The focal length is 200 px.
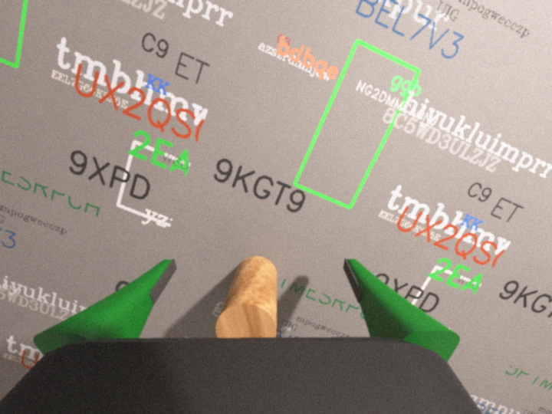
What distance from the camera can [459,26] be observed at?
0.401 ft

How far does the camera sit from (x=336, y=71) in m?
0.128

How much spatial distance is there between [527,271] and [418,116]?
0.146 metres

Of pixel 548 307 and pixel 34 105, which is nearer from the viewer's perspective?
pixel 34 105

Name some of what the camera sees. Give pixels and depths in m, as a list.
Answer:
- cylinder (251, 301): 0.103 m

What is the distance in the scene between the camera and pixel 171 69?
12.8cm

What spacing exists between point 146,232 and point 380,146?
0.176 meters

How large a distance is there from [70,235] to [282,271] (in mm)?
161

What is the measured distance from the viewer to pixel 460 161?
0.138 m

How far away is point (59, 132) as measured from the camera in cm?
13.7

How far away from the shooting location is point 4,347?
6.82 inches

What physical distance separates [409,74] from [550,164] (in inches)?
4.55

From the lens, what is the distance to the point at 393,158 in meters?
0.138

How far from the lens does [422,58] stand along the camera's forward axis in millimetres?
126

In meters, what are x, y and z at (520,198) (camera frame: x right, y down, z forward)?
(0.172, -0.006, 0.143)

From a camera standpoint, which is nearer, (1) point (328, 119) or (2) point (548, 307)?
(1) point (328, 119)

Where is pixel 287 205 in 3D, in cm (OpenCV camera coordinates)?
(0.8, -0.1, 14.6)
